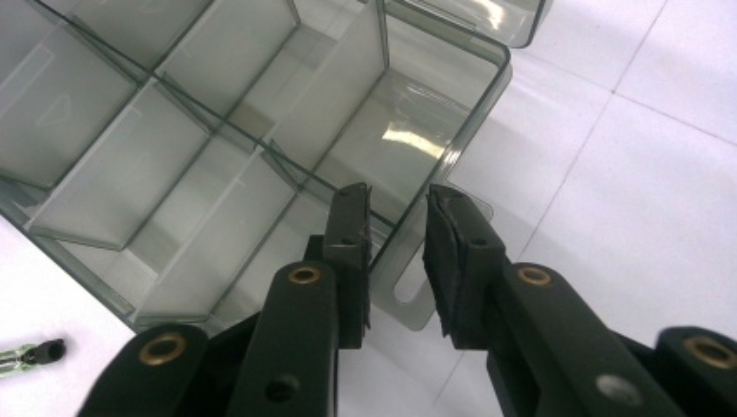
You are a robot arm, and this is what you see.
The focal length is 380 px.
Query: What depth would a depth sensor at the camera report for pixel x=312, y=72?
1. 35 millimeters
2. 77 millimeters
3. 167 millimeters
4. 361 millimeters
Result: 3. 167 millimeters
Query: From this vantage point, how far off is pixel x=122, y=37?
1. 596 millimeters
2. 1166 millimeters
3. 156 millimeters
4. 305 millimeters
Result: 3. 156 millimeters
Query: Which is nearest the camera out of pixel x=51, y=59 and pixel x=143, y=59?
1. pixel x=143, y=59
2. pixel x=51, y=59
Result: 2. pixel x=51, y=59
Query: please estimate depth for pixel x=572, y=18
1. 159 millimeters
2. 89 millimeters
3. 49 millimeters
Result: 1. 159 millimeters
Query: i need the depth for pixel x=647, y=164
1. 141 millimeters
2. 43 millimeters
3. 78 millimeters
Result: 1. 141 millimeters
